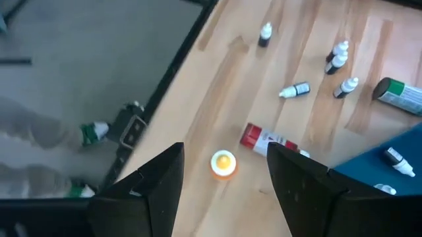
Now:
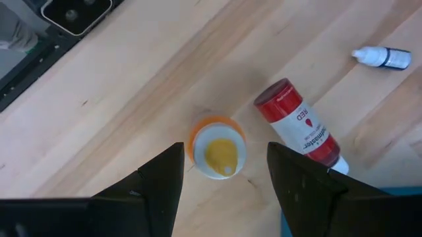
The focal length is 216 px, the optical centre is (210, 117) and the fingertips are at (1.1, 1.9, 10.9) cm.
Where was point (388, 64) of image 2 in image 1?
[299, 92]
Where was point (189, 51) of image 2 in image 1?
[194, 129]
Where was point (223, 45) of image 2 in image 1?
[210, 119]
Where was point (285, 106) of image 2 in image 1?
[254, 136]
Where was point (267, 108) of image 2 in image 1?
[246, 142]
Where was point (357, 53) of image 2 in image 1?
[280, 94]
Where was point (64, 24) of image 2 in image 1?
[128, 143]
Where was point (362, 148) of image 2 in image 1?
[317, 141]
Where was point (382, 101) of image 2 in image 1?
[312, 111]
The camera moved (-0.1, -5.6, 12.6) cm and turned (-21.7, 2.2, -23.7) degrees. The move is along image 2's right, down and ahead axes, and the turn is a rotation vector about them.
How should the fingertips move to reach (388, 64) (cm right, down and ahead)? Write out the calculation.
Match in image 1: (299, 92)
Lens distortion: small
Without the rotation = (299, 92) rotated by (21.7, -2.2, 23.7) degrees = (317, 46)
Parallax in x = 317 - 388 = -71 px
Pixels from centre = 317 - 210 = 107 px
Depth = (focal length * move right - pixels from centre * move ahead) / parallax = (216 * (-0.1) - 107 * 12.6) / (-71) = (-21.6 - 1348.2) / (-71) = -1369.8 / (-71) = 19.3 cm
Right of the camera: about 16.1 cm
Down from the camera: about -4.8 cm
From the fingertips = (right, down, depth) - fingertips = (16.1, -4.8, 19.3) - (1.1, 1.9, 10.9) = (15.0, -6.7, 8.4) cm
Between the fingers? no
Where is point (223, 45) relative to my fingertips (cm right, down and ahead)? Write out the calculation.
Match in image 1: (210, 119)
Lens distortion: small, but the parallax is too slight for a reliable depth
Depth: about 19.5 cm
Right of the camera = (x - centre x) * depth / focal length = (223 - 210) * 19.5 / 216 = 1.2 cm
Down from the camera = (y - centre y) * depth / focal length = (45 - 117) * 19.5 / 216 = -6.5 cm
From the fingertips = (right, down, depth) - fingertips = (1.2, -6.5, 19.5) - (1.1, 1.9, 10.9) = (0.1, -8.4, 8.6) cm
Between the fingers? no
